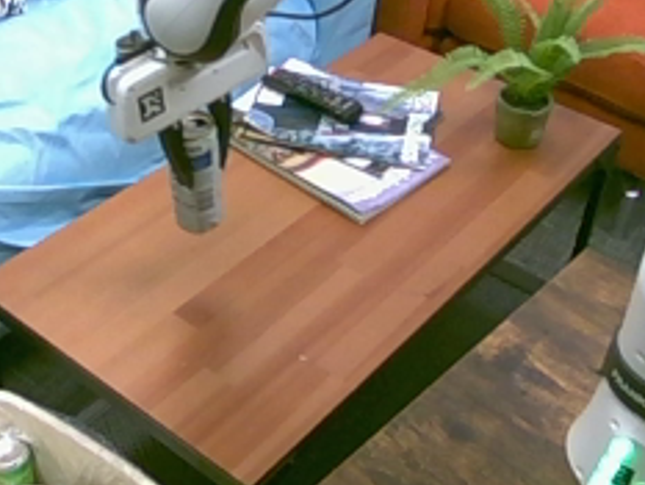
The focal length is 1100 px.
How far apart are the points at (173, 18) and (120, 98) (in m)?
0.176
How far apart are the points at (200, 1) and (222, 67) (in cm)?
23.7
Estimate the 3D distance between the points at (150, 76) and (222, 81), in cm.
10.2
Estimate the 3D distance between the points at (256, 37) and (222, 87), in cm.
6.5
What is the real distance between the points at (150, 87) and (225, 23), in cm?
19.3
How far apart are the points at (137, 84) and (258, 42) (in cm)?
16.2
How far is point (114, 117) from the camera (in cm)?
114.8
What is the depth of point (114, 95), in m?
1.126
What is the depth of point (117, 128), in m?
1.152
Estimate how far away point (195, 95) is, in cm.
117.7
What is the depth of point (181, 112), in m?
1.173
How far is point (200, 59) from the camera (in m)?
0.990
